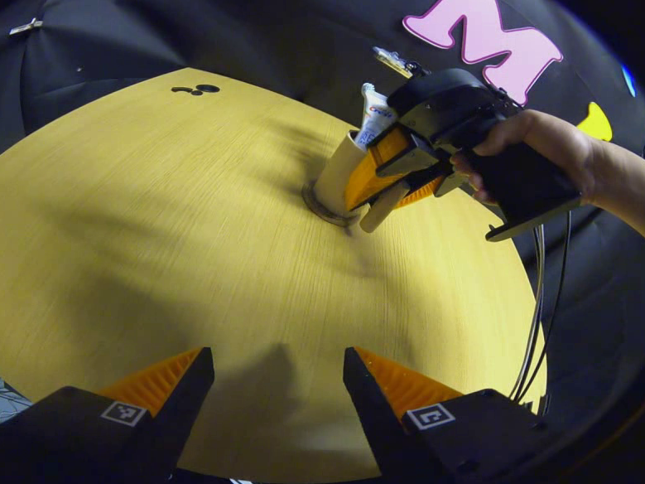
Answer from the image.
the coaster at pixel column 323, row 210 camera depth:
32 centimeters
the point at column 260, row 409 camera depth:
16 centimeters
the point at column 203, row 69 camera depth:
46 centimeters
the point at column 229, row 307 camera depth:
20 centimeters
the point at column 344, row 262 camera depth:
30 centimeters
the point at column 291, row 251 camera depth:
27 centimeters
